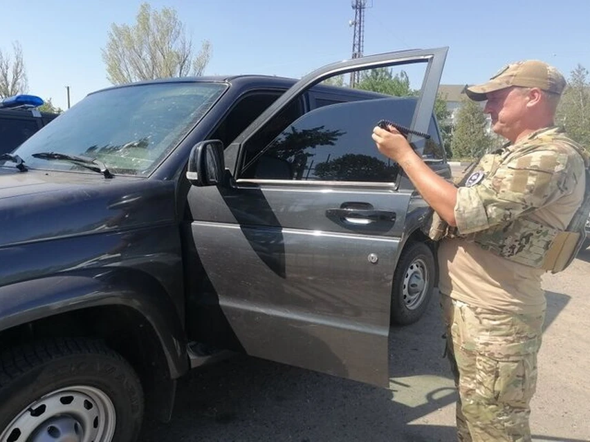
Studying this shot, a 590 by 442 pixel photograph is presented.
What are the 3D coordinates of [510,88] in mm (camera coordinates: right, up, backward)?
(780, 483, -1715)

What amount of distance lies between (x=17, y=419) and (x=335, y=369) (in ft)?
4.25

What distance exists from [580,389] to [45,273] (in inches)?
135

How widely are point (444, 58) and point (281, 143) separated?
3.02 ft

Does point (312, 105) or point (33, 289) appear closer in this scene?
point (33, 289)

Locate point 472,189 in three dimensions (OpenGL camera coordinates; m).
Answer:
(0.61, 0.11, -1.62)

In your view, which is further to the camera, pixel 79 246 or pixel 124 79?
pixel 124 79

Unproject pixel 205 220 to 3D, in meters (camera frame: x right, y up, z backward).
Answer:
(-0.44, 0.00, -2.35)

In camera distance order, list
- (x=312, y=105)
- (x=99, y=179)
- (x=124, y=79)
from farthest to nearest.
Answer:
(x=124, y=79), (x=312, y=105), (x=99, y=179)

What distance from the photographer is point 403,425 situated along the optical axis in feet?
9.15

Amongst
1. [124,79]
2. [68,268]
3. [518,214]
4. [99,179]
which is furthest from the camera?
[124,79]

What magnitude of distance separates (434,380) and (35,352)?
8.38 ft

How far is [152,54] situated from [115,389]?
31.4 meters

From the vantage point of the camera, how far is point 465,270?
1872mm

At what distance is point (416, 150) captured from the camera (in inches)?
76.9

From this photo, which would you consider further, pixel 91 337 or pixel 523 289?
pixel 91 337

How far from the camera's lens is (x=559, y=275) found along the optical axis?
238 inches

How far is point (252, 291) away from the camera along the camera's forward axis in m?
2.27

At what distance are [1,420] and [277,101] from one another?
5.95 ft

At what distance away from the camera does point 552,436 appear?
2736mm

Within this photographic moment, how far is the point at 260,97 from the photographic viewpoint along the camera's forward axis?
289cm

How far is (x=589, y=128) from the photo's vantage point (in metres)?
25.1

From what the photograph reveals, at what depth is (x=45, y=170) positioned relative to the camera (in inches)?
102
